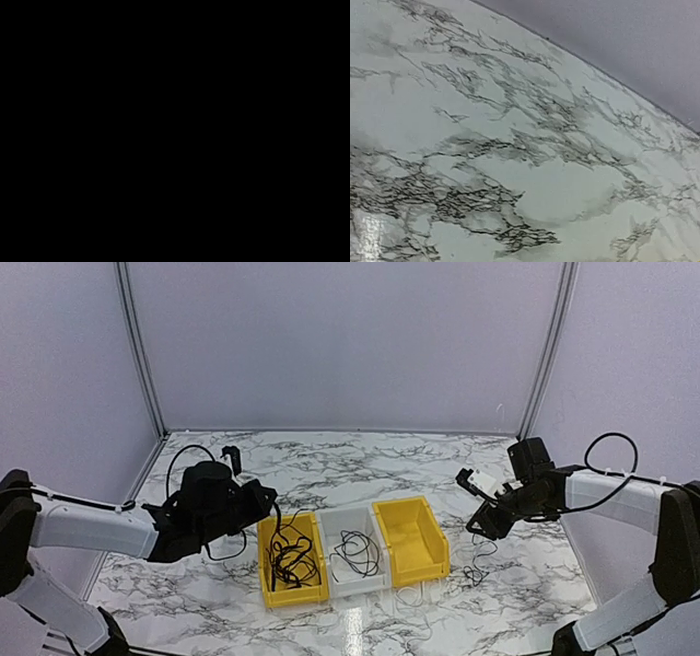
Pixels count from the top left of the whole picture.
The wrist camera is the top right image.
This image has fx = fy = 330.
Between the surface at column 524, row 21 and the surface at column 501, row 137, what's closest to the camera? Answer in a sentence.
Answer: Between the surface at column 524, row 21 and the surface at column 501, row 137, the one that comes first in depth is the surface at column 501, row 137.
Depth reading at the surface at column 557, row 67, in inches? Answer in a sentence.
Answer: In this image, the depth of the surface at column 557, row 67 is roughly 18.5 in.
Depth estimate for the surface at column 691, row 90, please. [inches] Answer in a sentence.
Answer: The camera is separated from the surface at column 691, row 90 by 25.6 in.
